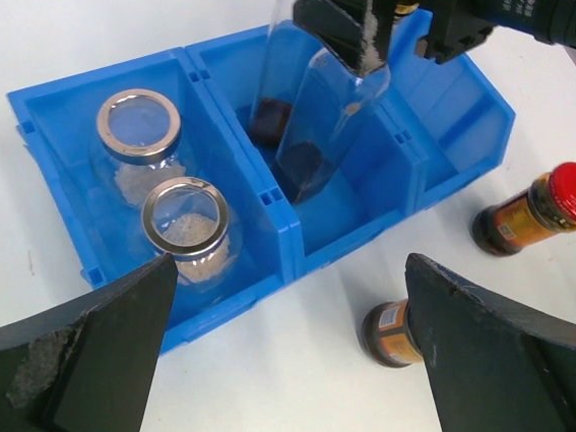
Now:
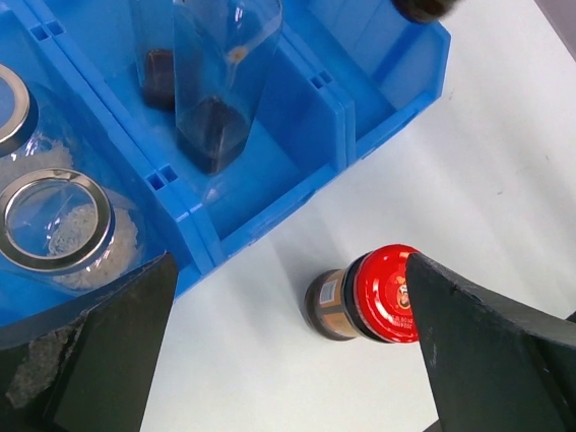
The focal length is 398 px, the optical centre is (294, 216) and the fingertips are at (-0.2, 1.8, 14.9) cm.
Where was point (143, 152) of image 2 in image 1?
[259, 175]
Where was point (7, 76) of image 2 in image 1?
[167, 105]
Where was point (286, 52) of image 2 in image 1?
[378, 112]
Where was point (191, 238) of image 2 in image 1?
[284, 249]
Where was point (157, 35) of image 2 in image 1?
[277, 87]
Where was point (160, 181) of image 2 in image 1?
[269, 199]
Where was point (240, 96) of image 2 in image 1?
[338, 142]
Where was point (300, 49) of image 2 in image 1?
[388, 111]
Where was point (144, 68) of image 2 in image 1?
[257, 112]
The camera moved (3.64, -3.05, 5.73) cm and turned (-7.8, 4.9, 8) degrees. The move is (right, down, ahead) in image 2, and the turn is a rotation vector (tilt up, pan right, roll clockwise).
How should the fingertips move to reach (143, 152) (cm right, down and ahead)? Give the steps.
Same point in image 1: (259, 175)
Lens distortion: small
Corrected for the turn = (259, 175) rotated by (7.8, -4.9, -8) degrees = (214, 126)
Shift in x = 214 - 143 = 71 px
Pixels from centre = 214 - 294 = -80 px
Depth = (focal length * move right - pixels from centre * move ahead) / shift = (398 * 3.64 - (-80) * 5.73) / 71 = (1448.72 - (-458.4)) / 71 = 1907.12 / 71 = 26.9 cm
Right of the camera = (x - centre x) * depth / focal length = (143 - 294) * 26.9 / 398 = -10.2 cm
Down from the camera = (y - centre y) * depth / focal length = (152 - 216) * 26.9 / 398 = -4.3 cm
Offset = (right, down, depth) - fingertips = (-10.2, -4.3, 26.9) - (-0.2, 1.8, 14.9) = (-10.0, -6.1, 12.0) cm
Between the fingers? no
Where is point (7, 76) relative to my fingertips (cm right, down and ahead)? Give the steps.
Same point in image 1: (167, 105)
Lens distortion: small
Corrected for the turn = (167, 105) rotated by (7.8, -4.9, -8) degrees = (102, 62)
Shift in x = 102 - 7 = 95 px
Pixels from centre = 102 - 294 = -192 px
Depth = (focal length * move right - pixels from centre * move ahead) / shift = (398 * 3.64 - (-192) * 5.73) / 95 = (1448.72 - (-1100.16)) / 95 = 2548.88 / 95 = 26.8 cm
Right of the camera ≈ -19.5 cm
Down from the camera ≈ -9.5 cm
Offset = (right, down, depth) - fingertips = (-19.5, -9.5, 26.8) - (-0.2, 1.8, 14.9) = (-19.3, -11.3, 11.9) cm
Between the fingers? no
